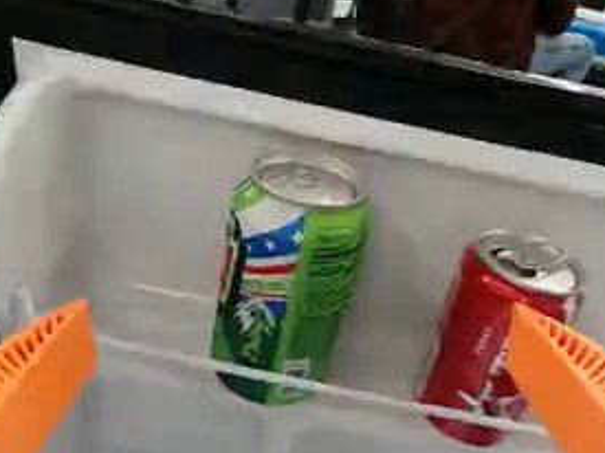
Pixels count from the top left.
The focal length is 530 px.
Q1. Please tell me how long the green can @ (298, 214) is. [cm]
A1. roughly 10.2 cm

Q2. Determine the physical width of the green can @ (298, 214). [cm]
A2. roughly 6.0 cm

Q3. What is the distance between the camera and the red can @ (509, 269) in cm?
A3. roughly 24.5 cm

